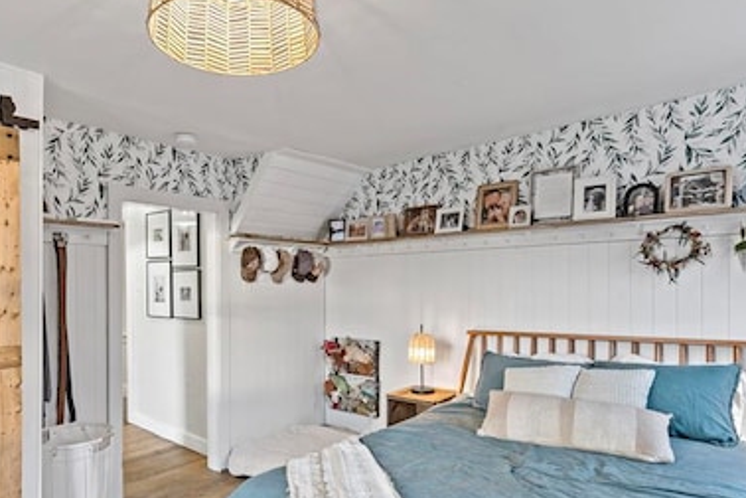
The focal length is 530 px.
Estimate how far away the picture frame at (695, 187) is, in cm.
295.5
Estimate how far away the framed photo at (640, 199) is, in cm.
314.8
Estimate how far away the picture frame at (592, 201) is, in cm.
333.0
